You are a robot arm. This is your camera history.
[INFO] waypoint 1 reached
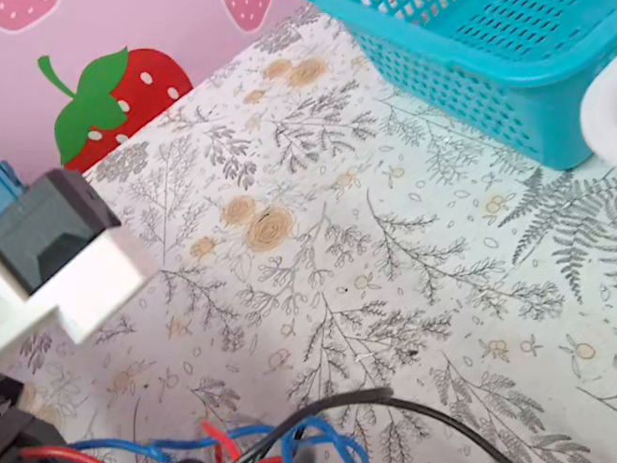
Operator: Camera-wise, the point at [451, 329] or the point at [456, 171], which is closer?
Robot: The point at [451, 329]
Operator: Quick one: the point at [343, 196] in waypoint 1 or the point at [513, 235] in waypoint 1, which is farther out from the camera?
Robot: The point at [343, 196] in waypoint 1
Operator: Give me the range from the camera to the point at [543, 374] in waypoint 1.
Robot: 31.6 cm
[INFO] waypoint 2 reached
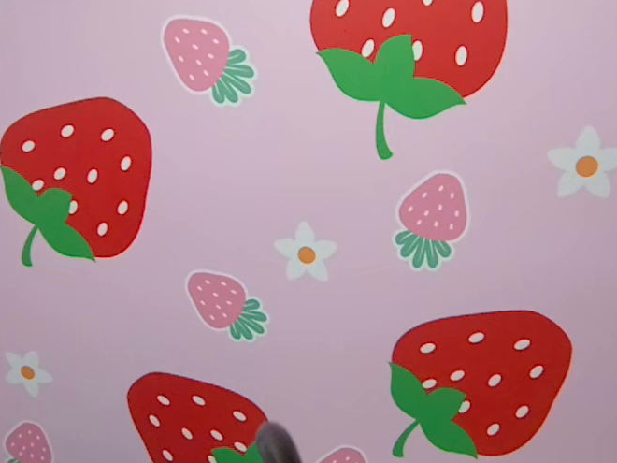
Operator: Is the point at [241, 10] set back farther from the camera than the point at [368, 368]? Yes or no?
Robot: No
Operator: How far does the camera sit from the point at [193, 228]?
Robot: 66.0 cm
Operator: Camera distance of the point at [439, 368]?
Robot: 66.9 cm
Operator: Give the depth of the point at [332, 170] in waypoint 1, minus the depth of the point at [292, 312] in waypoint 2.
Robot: -20.2 cm
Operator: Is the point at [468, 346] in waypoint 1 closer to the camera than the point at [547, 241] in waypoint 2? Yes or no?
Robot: Yes
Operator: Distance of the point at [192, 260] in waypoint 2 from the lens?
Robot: 67.6 cm
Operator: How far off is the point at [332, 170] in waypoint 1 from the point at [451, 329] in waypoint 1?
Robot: 16.8 cm
